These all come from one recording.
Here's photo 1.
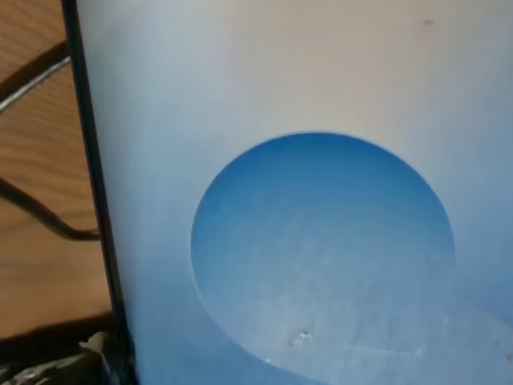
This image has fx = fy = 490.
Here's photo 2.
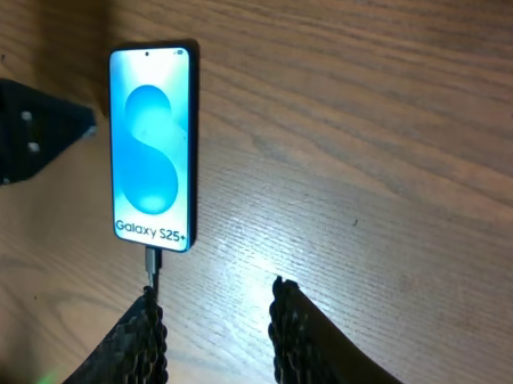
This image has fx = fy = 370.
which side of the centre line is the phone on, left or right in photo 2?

left

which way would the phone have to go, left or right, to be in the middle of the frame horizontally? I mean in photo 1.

left

